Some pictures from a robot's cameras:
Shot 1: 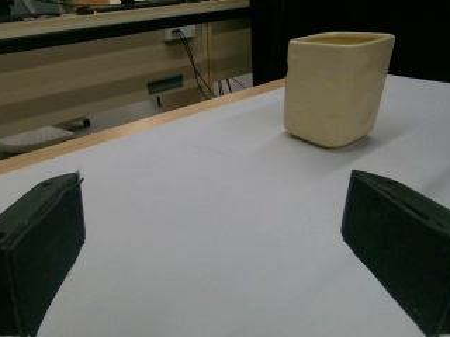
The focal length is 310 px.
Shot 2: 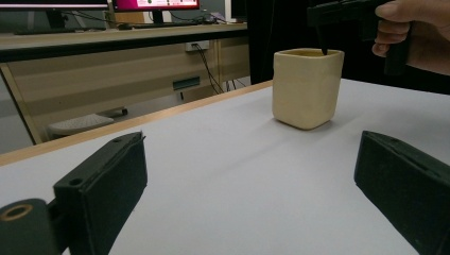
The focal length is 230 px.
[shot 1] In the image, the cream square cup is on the right.
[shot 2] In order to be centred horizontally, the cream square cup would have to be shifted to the left.
